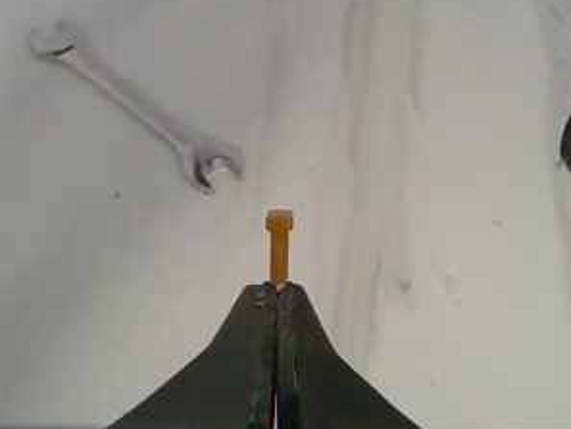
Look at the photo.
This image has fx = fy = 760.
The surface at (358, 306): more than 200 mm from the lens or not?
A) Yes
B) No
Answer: A)
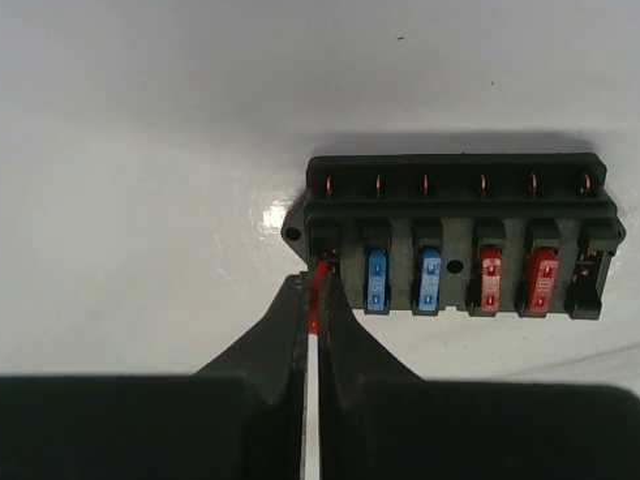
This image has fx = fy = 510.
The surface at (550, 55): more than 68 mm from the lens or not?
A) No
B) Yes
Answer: B)
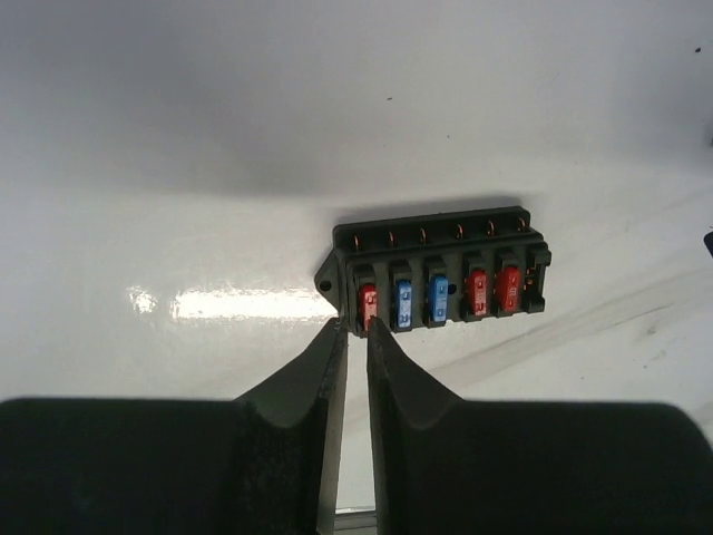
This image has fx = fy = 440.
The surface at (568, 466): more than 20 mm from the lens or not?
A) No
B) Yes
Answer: B)
